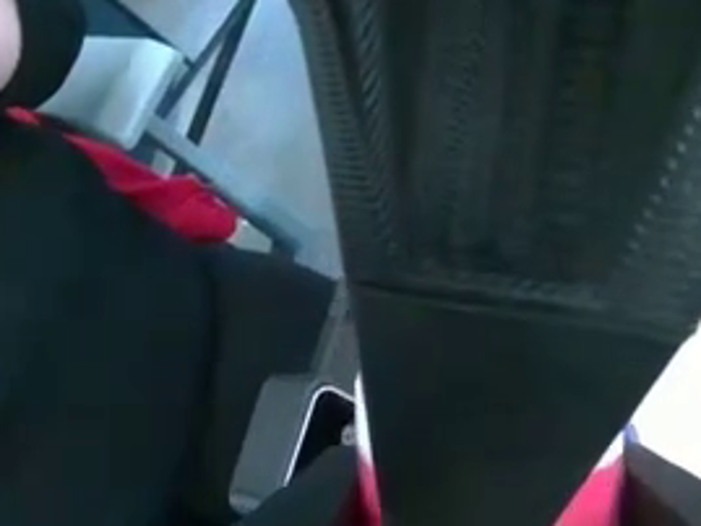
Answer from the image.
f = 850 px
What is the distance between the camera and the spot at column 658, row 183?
~5.2 cm.

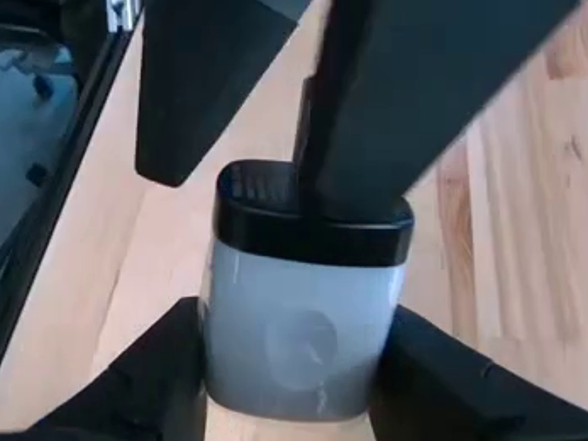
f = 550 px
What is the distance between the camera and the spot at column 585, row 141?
~29.1 cm.

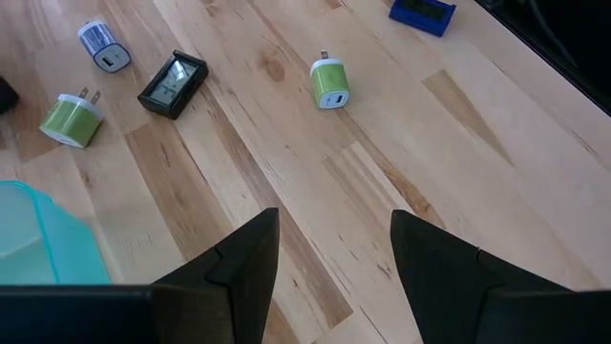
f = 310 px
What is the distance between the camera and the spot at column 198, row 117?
~28.6 cm.

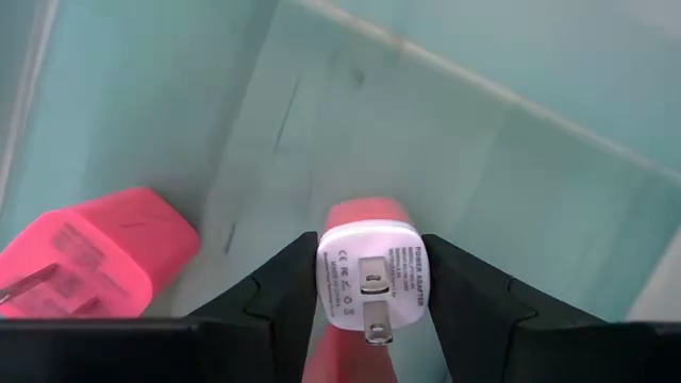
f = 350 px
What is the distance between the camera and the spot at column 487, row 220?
~12.6 cm.

